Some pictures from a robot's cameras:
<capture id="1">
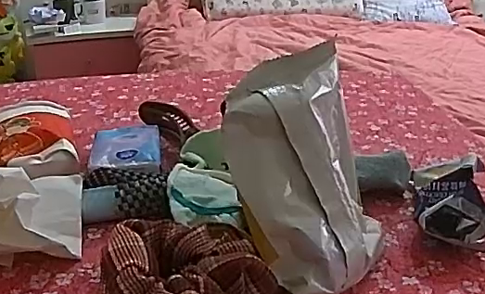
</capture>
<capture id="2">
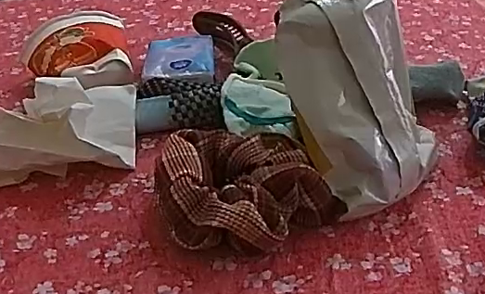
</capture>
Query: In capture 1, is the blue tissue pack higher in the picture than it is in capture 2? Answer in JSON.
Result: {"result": "no"}
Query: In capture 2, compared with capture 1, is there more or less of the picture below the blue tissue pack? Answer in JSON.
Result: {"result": "more"}
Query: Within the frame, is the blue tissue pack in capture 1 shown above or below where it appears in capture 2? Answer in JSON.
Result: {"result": "below"}
